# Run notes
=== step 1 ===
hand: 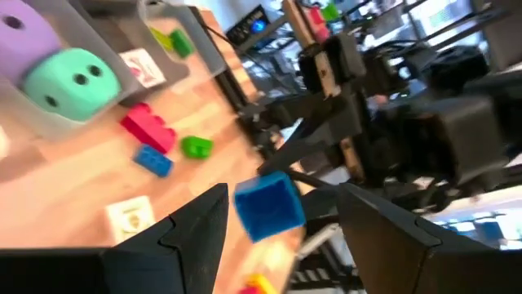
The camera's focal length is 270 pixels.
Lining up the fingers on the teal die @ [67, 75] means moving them 258 millimetres left and 30 millimetres up.
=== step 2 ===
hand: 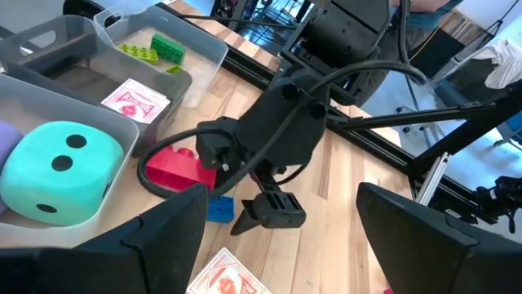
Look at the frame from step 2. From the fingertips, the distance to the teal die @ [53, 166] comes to 233 millimetres.
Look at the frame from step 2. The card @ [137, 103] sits 338 millimetres from the gripper's fingertips.
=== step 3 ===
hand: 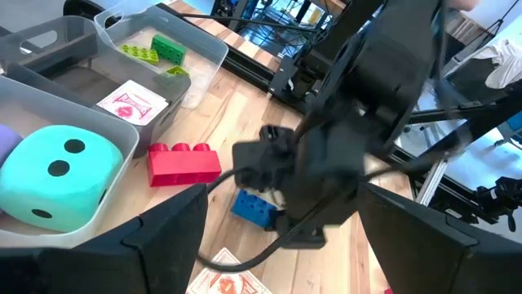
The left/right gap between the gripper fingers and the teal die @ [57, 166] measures 196 millimetres left.
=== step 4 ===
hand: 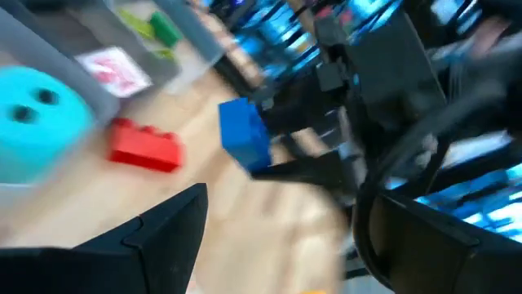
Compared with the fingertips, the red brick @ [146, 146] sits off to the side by 166 millimetres left.
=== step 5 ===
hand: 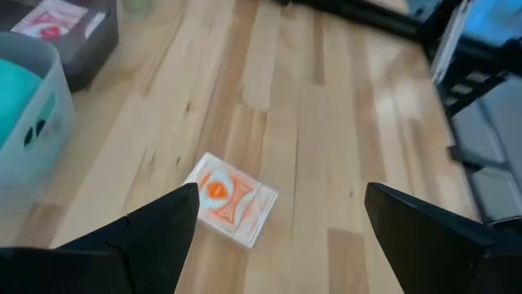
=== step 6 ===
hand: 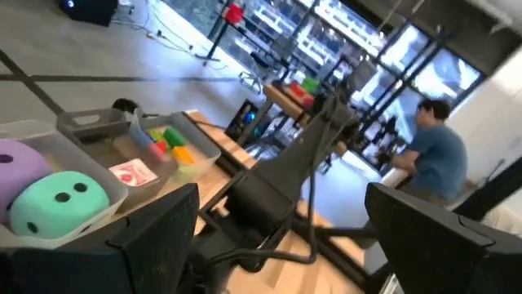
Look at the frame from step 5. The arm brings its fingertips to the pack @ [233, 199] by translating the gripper 41 millimetres left, 85 millimetres down and 142 millimetres forward.
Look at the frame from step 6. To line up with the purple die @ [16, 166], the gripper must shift left.
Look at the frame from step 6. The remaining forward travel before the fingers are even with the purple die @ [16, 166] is 207 millimetres.
